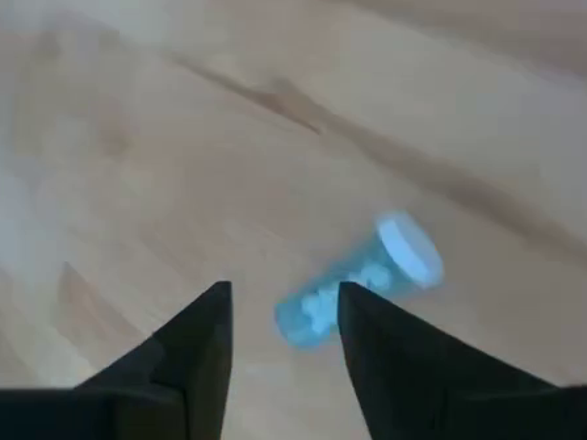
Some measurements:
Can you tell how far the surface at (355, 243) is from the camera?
17.6cm
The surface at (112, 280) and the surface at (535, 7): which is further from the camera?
the surface at (112, 280)
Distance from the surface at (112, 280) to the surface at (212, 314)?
18.3cm
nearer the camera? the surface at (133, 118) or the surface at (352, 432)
the surface at (352, 432)
